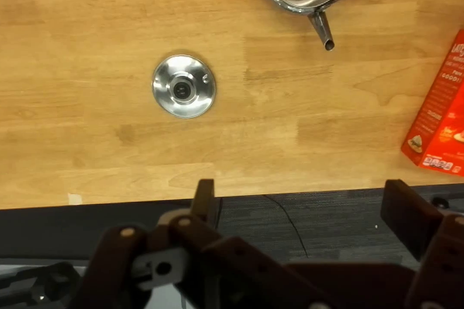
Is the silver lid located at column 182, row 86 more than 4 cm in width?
yes
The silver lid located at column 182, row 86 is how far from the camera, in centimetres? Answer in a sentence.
From where the picture was taken, the silver lid located at column 182, row 86 is about 45 cm away.
